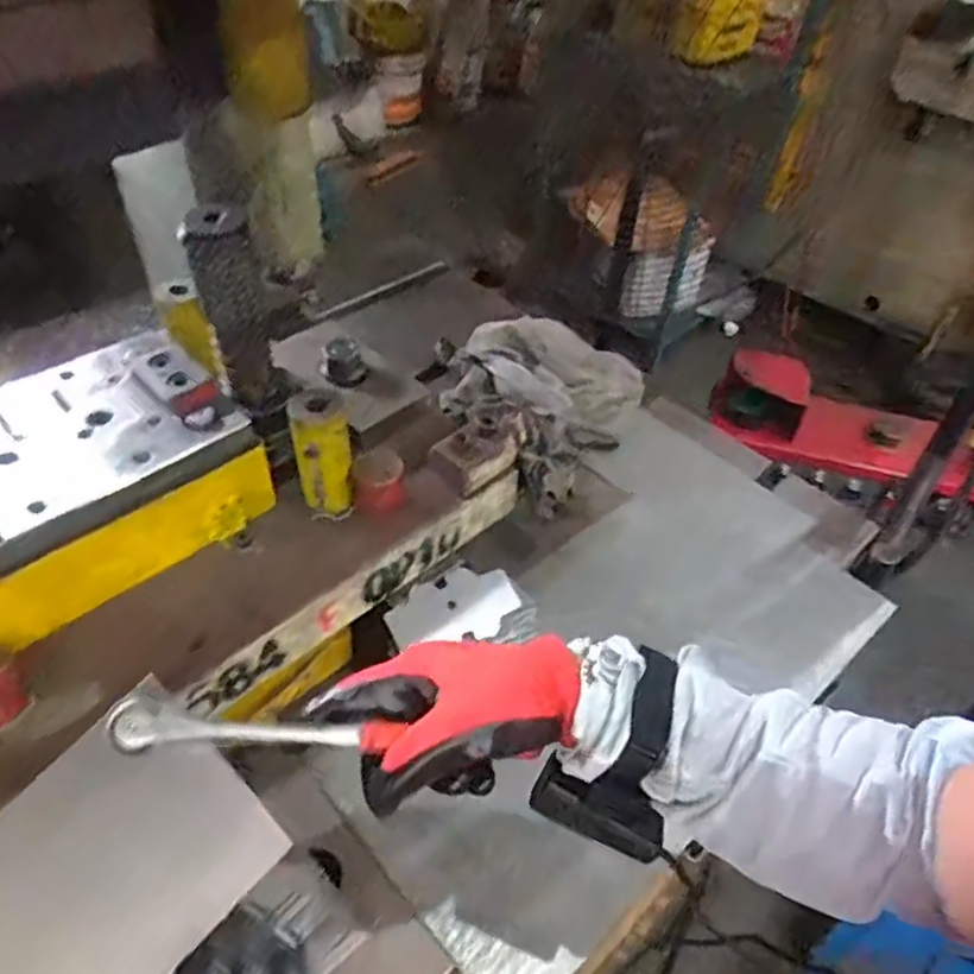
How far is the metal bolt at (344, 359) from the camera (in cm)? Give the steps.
Opposite edges: (345, 336), (345, 388)
Actual size ≈ 4.6 cm
Apparent size = 388 - 336 = 52 px
Focal length ≈ 770 px
Distance = focal length * actual size / apparent size = 770 * 4.6 / 52 = 68.1 cm
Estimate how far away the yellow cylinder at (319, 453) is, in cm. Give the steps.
Opposite edges: (311, 388), (336, 518)
Actual size ≈ 10.0 cm
Apparent size = sqrt((336 - 311)^2 + (518 - 388)^2) = 132 px
Distance = focal length * actual size / apparent size = 770 * 10.0 / 132 = 58.3 cm
